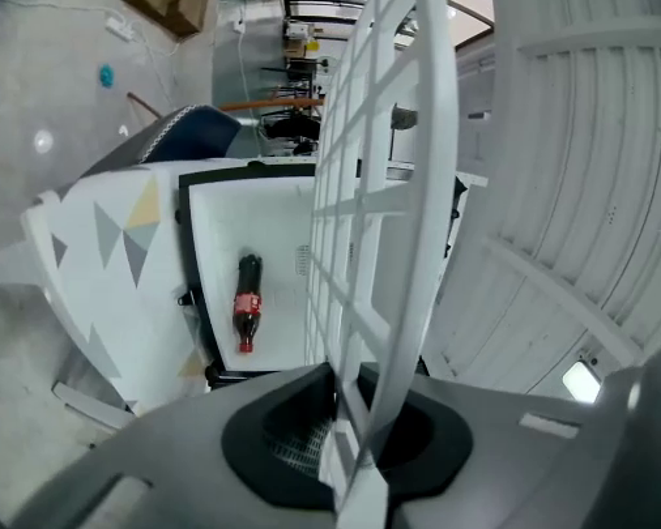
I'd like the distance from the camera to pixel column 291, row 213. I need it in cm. 51.5
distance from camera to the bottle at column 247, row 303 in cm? 42.8
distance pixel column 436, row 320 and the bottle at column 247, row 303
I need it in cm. 288.9
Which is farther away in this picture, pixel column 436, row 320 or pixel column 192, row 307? pixel column 436, row 320
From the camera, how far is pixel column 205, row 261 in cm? 34.7
